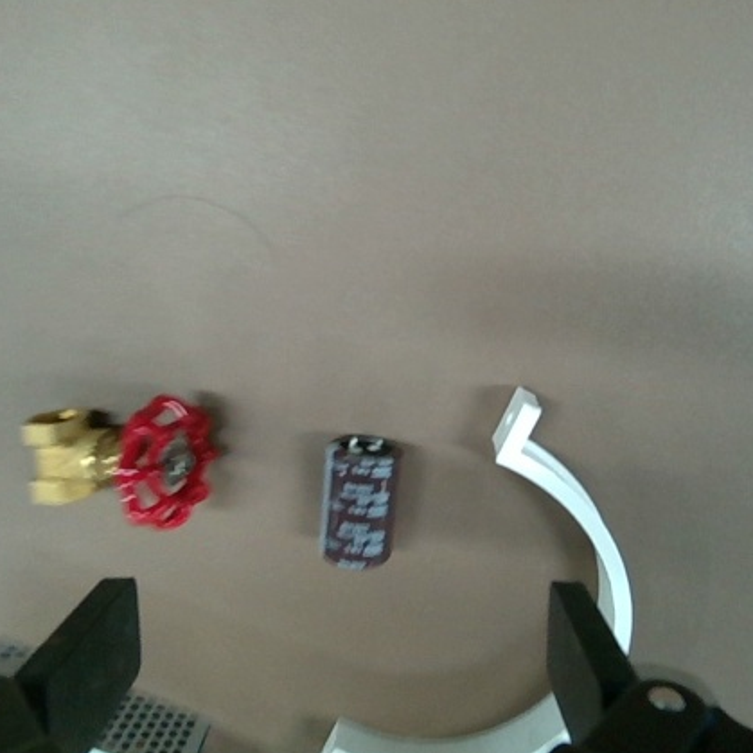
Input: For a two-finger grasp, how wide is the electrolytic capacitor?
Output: around 0.028 m
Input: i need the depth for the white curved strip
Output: around 0.266 m
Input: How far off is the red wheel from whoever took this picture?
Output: around 0.256 m
